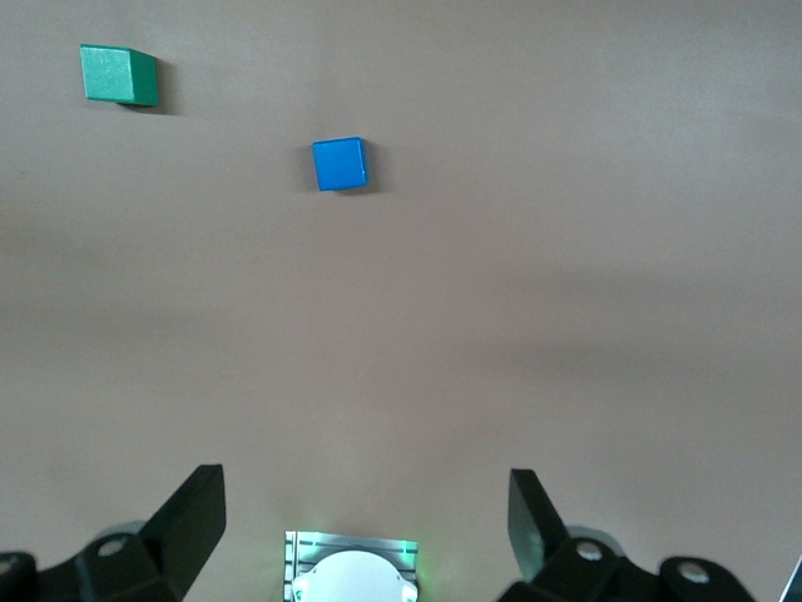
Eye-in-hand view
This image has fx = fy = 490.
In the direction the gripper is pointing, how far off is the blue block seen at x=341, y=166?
around 356 millimeters
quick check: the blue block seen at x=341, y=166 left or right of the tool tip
left
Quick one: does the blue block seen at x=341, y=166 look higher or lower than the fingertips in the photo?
higher
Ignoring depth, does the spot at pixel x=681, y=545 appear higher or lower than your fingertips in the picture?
lower
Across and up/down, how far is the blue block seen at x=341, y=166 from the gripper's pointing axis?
50 millimeters left, 160 millimeters up
